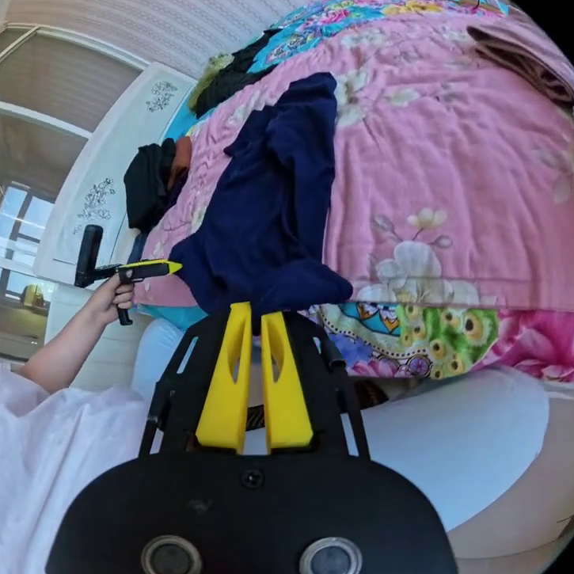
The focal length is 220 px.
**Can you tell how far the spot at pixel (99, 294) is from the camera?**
32.6 cm.

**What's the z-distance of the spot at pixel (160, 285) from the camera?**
58.8 cm.

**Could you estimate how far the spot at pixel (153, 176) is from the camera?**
62.6 cm.

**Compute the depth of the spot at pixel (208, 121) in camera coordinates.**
74.0 cm.

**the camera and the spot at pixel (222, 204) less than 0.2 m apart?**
No.

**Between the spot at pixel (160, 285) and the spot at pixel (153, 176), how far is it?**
39.0 cm.

